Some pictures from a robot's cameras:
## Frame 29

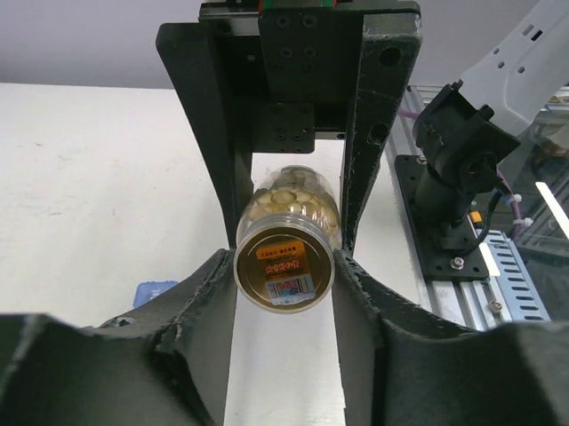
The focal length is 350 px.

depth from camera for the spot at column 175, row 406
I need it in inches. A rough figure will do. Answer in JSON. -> {"value_in": 3}
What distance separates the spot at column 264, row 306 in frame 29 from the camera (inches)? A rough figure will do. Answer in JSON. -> {"value_in": 6}
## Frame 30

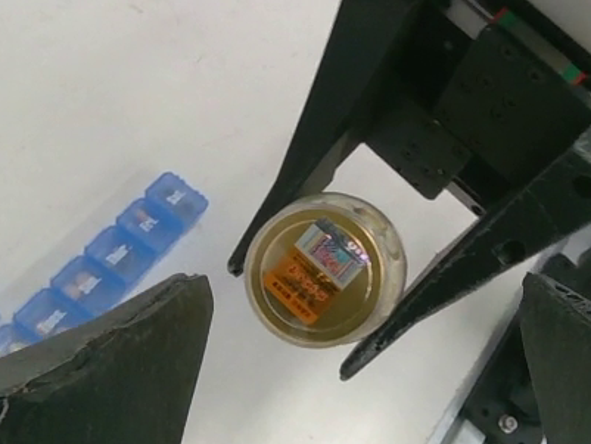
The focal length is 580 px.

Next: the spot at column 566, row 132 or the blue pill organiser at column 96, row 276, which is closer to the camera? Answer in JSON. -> {"value": "spot at column 566, row 132"}
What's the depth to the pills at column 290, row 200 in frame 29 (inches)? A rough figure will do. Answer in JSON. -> {"value_in": 6}
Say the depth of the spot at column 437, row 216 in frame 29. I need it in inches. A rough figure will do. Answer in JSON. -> {"value_in": 15}
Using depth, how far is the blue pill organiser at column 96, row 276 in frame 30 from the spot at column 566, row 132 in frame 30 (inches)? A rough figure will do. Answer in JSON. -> {"value_in": 12}
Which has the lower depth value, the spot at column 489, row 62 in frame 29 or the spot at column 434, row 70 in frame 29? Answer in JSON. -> {"value": "spot at column 489, row 62 in frame 29"}
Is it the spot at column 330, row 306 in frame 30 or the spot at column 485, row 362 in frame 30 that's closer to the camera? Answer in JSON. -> {"value": "spot at column 330, row 306 in frame 30"}
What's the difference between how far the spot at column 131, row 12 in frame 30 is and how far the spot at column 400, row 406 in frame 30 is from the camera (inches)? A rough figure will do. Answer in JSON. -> {"value_in": 3}
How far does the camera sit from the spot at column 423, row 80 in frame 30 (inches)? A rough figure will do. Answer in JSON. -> {"value_in": 8}
